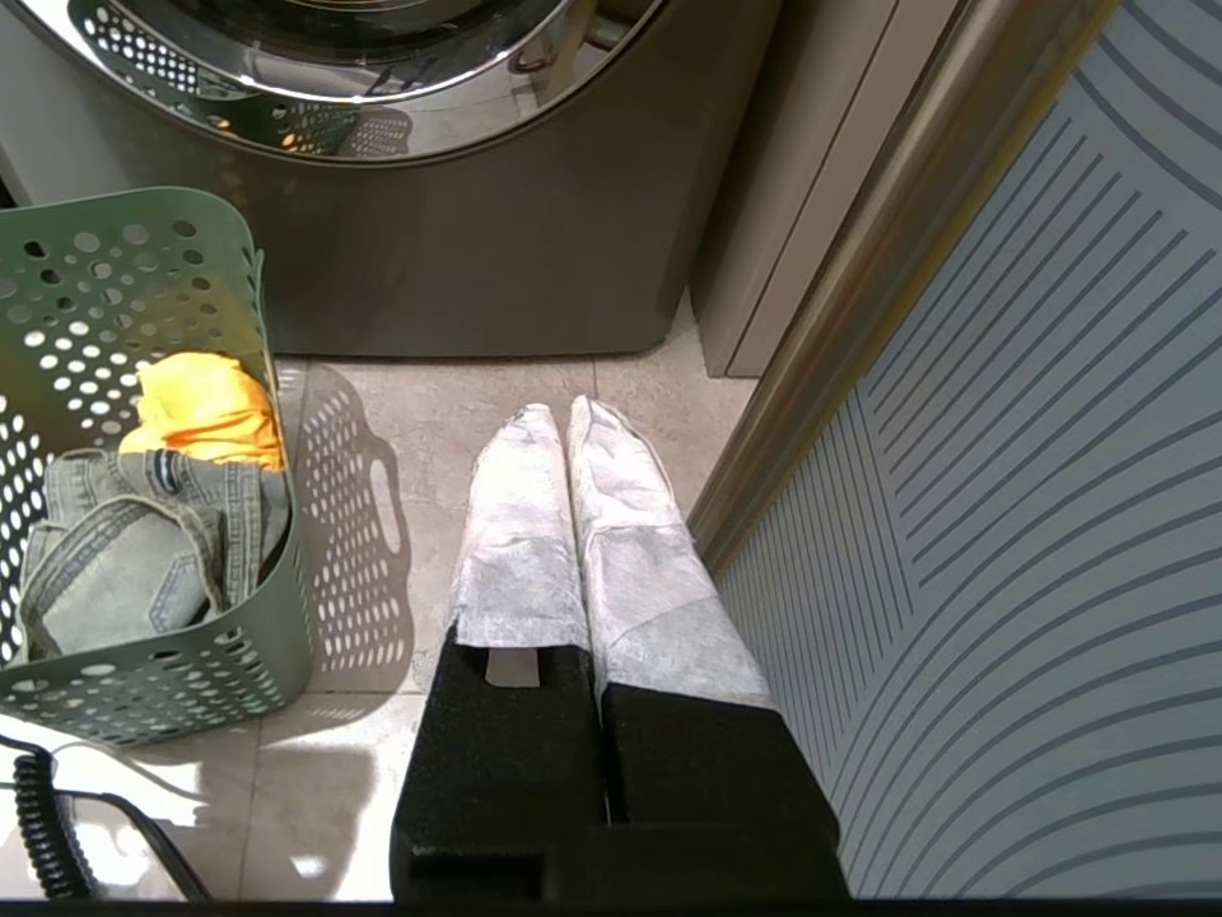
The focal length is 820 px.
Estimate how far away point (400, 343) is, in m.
0.92
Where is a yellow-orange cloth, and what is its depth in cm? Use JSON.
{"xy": [205, 403], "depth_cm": 75.8}
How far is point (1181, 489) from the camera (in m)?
0.23
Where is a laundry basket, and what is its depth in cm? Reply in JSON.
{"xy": [36, 297], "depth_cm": 69.9}
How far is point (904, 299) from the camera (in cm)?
37.1
